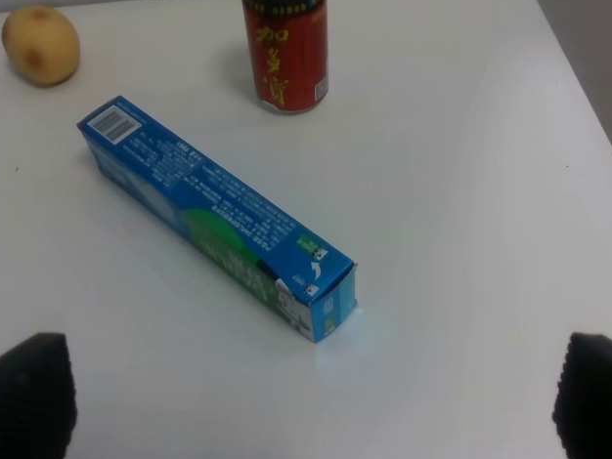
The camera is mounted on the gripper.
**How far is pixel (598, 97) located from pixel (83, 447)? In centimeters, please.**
50.4 cm

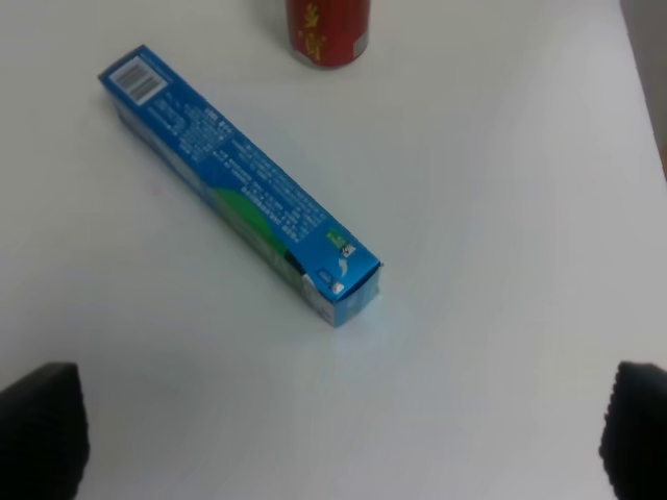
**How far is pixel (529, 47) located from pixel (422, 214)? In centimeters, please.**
18.2 cm

